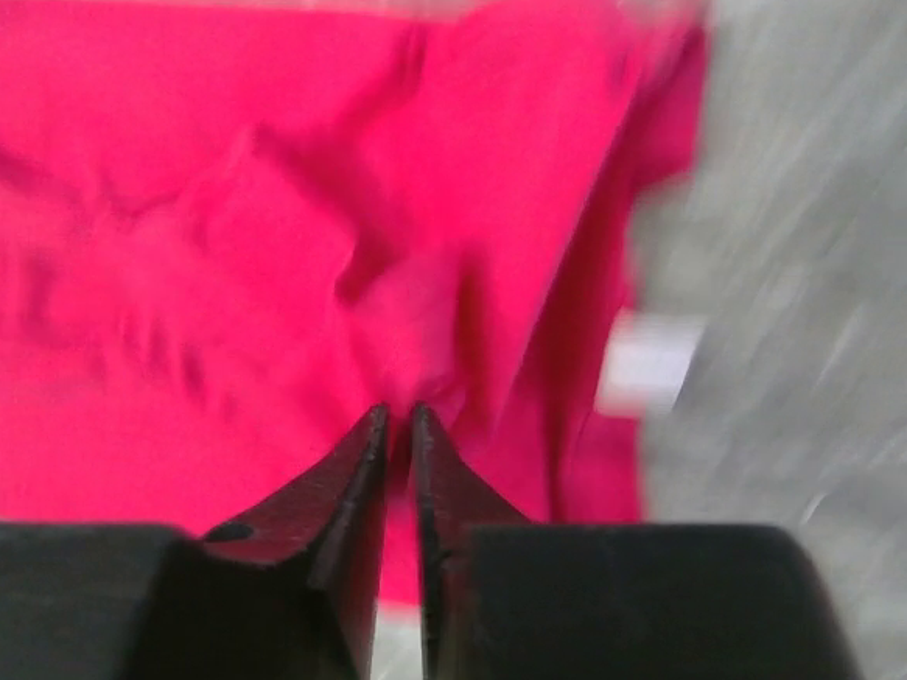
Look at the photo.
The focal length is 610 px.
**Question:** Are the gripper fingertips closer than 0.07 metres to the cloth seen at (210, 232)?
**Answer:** No

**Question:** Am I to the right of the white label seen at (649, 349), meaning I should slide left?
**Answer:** No

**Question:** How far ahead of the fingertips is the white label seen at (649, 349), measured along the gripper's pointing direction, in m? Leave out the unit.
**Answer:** 0.066

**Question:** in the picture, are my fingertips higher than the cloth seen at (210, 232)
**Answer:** No

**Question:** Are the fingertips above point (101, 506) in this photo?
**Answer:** Yes

